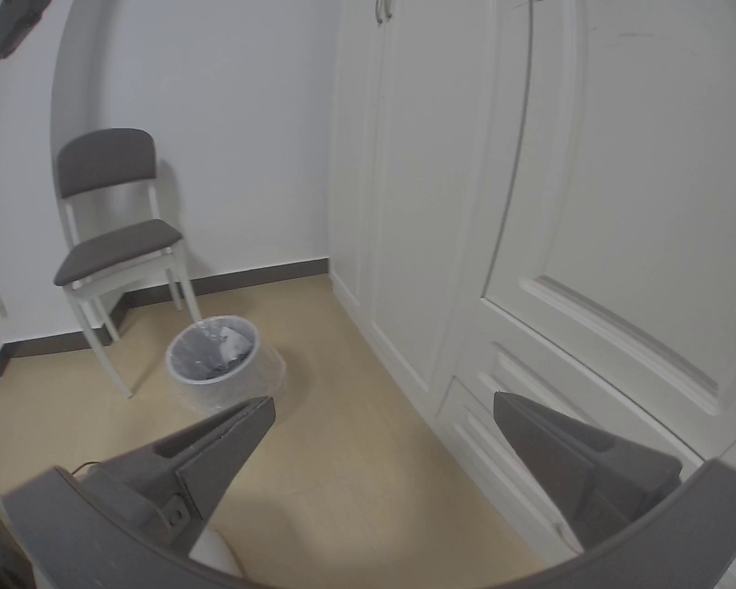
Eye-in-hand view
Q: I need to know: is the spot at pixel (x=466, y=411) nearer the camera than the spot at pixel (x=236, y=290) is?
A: yep
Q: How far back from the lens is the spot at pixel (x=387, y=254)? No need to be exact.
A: 0.60 m
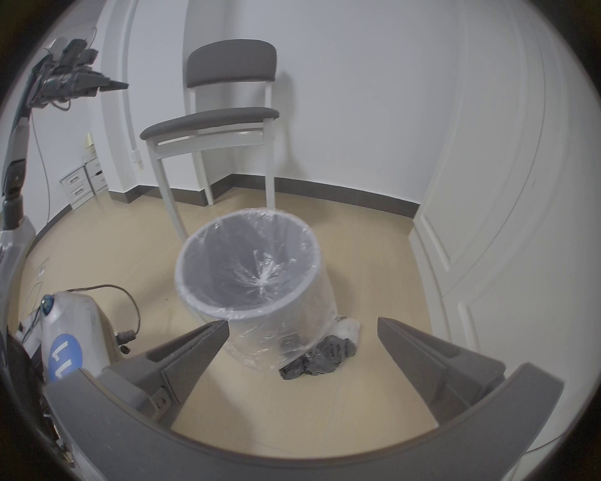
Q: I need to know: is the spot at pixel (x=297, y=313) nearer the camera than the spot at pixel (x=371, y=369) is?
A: yep
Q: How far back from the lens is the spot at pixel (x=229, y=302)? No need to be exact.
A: 0.28 m
